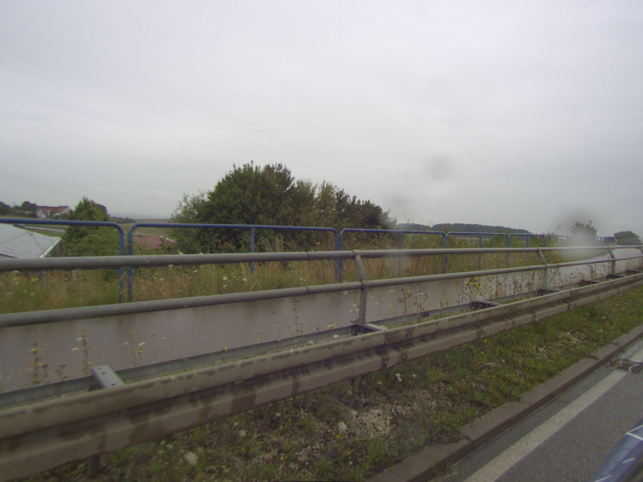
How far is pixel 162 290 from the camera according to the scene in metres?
5.85

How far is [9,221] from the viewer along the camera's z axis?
15.7 ft

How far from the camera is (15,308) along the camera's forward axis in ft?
16.5

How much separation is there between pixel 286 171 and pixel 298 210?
3937mm

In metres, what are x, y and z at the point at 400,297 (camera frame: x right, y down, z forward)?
(1.41, 0.97, 7.10)

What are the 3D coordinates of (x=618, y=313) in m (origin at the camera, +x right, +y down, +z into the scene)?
(5.13, 1.21, 6.93)

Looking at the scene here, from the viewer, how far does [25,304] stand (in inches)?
189

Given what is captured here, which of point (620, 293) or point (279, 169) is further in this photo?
point (279, 169)

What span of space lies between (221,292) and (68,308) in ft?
7.69

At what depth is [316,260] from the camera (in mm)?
8021

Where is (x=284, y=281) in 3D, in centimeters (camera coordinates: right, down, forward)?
(-67, 71, 730)

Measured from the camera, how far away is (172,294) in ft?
19.5

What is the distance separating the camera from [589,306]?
22.4 ft

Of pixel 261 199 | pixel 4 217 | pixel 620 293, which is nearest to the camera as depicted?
pixel 4 217

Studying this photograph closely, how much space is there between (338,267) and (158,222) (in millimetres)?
3950

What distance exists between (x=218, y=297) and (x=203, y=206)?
24.8 meters

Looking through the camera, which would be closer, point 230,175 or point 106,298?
point 106,298

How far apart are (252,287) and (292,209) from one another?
25557mm

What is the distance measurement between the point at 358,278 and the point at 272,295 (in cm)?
205

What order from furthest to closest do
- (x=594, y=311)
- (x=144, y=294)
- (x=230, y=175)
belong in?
(x=230, y=175)
(x=594, y=311)
(x=144, y=294)

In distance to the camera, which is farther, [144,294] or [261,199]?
[261,199]

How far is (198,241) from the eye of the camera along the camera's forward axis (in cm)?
2779

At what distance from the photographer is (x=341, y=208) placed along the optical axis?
35663 millimetres
